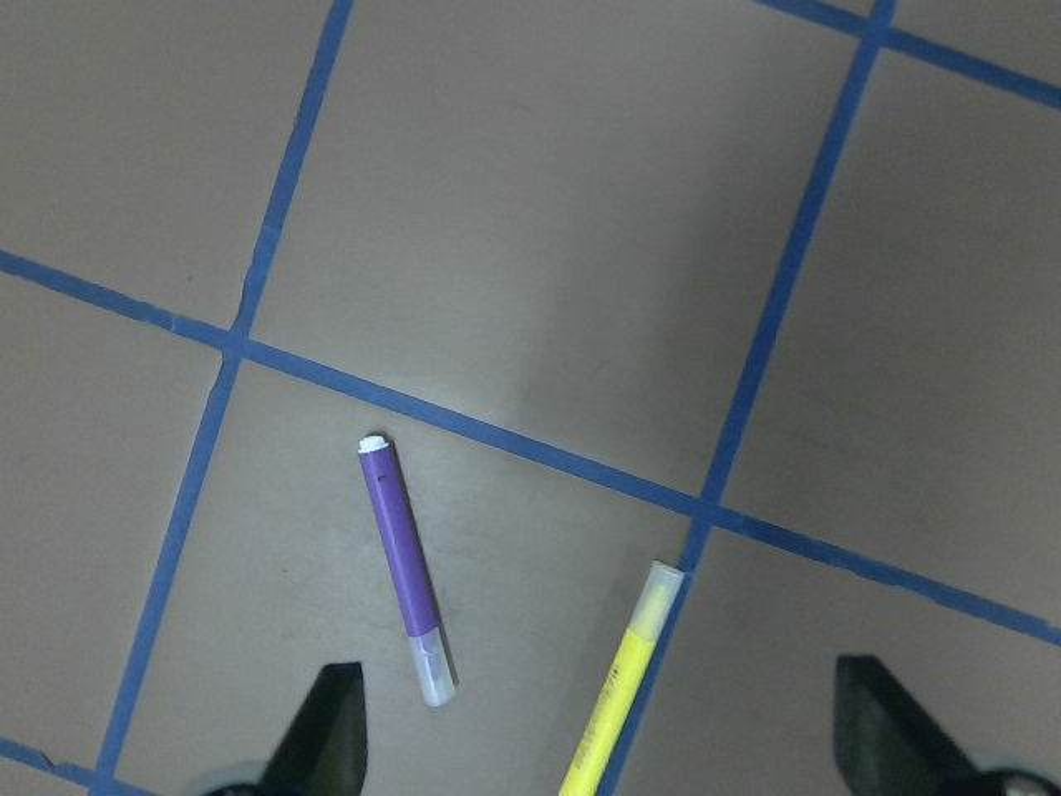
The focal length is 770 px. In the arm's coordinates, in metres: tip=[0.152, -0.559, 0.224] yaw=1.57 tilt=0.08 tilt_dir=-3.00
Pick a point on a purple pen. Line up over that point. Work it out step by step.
Purple pen: at (377, 456)
Where the gripper would land: (569, 502)
Gap right in the picture ≈ -0.091 m
Gap up in the picture ≈ 0.025 m
Picture right, in the arm's axes = (cos(yaw), sin(yaw)) = (cos(1.57), sin(1.57)) = (0.001, 1.000)
Picture up, in the arm's axes = (-sin(yaw), cos(yaw)) = (-1.000, 0.001)
Move = gap right × picture right + gap up × picture up = -0.091 × (0.001, 1.000) + 0.025 × (-1.000, 0.001) = (-0.025, -0.091) m
Target = tip + move = (0.152, -0.559) + (-0.025, -0.091) = (0.127, -0.650) m
Distance to move = √((-0.025)² + (-0.091)²) = 0.094 m
Lined up already (within 0.02 m)? 0.094 ≥ 0.02, so no
